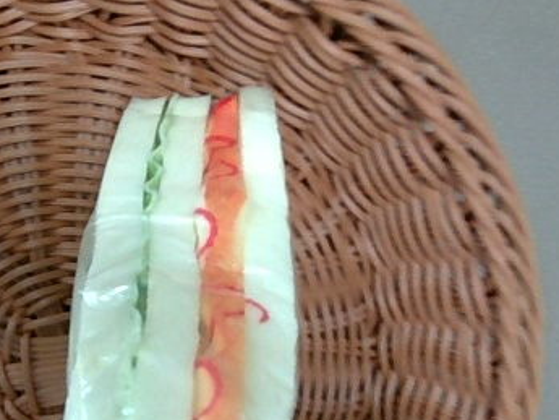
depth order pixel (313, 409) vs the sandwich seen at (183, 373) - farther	pixel (313, 409)
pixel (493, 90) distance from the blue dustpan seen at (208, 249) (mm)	Blue dustpan not visible
